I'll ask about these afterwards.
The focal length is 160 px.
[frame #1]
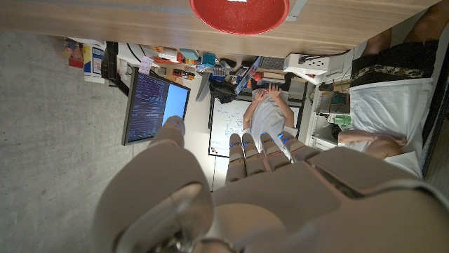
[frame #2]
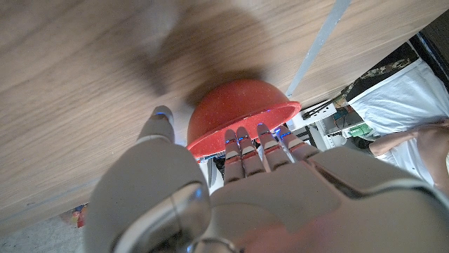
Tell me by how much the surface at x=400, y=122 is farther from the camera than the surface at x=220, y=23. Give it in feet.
3 ft.
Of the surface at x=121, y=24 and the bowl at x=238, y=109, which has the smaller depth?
The surface at x=121, y=24.
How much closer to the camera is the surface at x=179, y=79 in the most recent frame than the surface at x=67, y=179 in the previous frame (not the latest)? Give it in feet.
3 ft.
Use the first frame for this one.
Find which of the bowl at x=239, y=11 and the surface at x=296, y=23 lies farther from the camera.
The surface at x=296, y=23.
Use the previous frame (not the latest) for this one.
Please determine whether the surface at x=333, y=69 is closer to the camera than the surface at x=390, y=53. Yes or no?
No.
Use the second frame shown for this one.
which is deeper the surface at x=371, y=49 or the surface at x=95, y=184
The surface at x=95, y=184.
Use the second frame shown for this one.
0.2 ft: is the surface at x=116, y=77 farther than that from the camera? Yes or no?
Yes.
